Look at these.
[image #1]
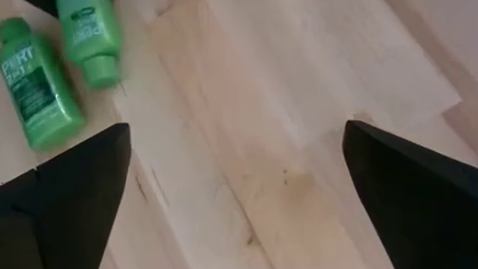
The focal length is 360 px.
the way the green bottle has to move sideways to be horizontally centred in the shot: right.
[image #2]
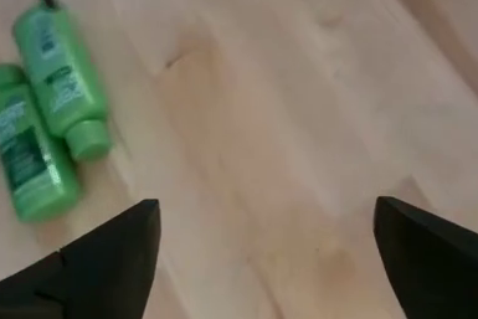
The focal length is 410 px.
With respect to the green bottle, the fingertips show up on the right side of the frame.
